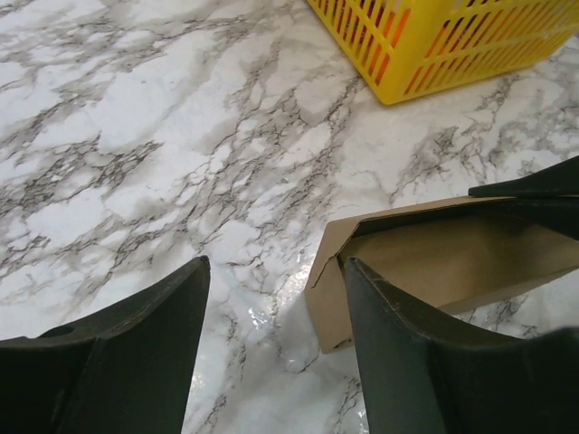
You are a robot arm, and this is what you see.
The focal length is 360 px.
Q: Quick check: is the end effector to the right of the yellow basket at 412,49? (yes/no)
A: No
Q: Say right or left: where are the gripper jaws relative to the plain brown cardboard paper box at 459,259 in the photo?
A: left
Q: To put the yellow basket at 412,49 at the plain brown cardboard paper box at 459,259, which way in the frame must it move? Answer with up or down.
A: down
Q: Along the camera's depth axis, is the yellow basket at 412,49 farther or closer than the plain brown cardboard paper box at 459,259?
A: farther
